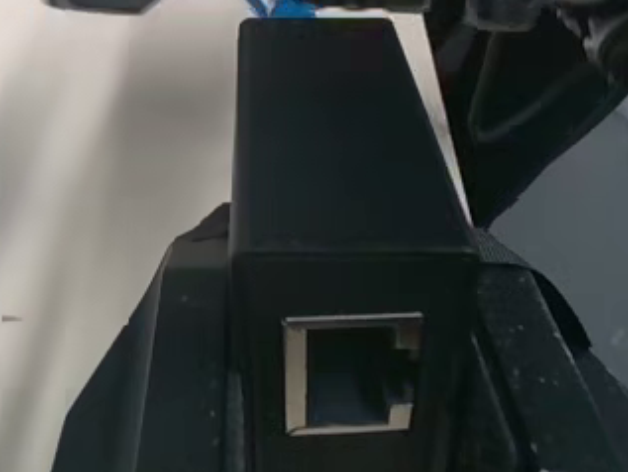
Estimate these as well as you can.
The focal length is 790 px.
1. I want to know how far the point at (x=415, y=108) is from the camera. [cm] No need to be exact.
9 cm
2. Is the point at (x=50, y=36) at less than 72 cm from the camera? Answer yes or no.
yes
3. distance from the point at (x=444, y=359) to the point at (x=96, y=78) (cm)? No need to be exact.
26 cm
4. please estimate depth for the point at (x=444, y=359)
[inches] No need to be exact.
3 in
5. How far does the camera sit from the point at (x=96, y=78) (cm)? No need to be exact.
30 cm
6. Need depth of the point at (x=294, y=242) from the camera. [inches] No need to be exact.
3 in
